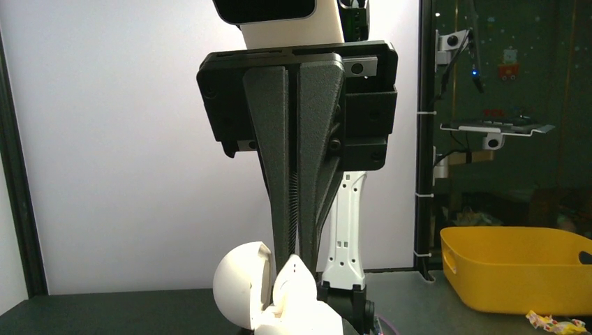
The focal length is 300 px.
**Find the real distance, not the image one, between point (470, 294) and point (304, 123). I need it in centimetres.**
Around 66.5 centimetres

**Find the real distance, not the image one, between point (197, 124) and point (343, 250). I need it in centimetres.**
Around 49.2 centimetres

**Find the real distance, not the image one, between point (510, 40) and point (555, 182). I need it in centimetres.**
Around 115.1 centimetres

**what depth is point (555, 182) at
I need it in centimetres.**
Around 235.2 centimetres

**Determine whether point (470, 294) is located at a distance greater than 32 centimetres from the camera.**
Yes

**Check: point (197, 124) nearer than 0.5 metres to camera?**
No

